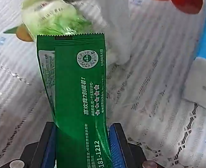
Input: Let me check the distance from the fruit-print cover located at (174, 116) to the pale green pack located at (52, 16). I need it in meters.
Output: 0.149
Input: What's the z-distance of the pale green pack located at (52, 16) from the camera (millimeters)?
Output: 187
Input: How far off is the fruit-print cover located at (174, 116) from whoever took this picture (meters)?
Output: 0.146
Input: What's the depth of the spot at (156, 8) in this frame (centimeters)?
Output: 21.0
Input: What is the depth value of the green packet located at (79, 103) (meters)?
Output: 0.128
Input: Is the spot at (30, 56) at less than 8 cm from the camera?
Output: no
